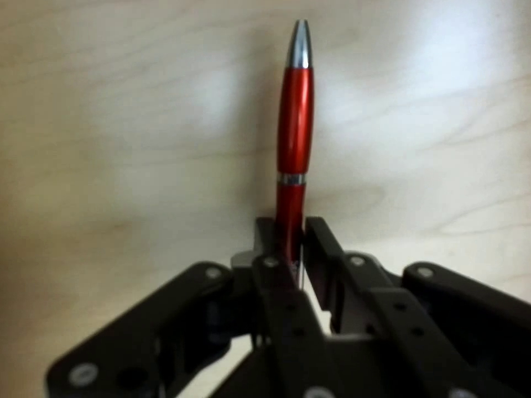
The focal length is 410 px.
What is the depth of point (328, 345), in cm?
8.6
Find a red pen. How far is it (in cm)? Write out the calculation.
Location: (296, 94)
Endpoints: (277, 148), (310, 151)
Size in pixels = sqrt((310 - 277)^2 + (151 - 148)^2) = 33 px
True size ≈ 1.2 cm
Depth = focal length * true size / size in pixels = 410 * 1.2 / 33 = 14.9 cm
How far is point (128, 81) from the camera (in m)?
0.165
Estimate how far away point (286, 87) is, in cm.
14.3
